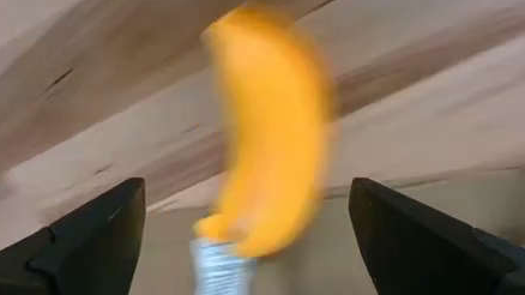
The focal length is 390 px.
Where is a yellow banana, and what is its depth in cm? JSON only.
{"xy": [272, 83], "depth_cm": 12.9}
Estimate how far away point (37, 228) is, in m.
0.184
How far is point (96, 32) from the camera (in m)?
0.150
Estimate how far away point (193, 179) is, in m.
0.174
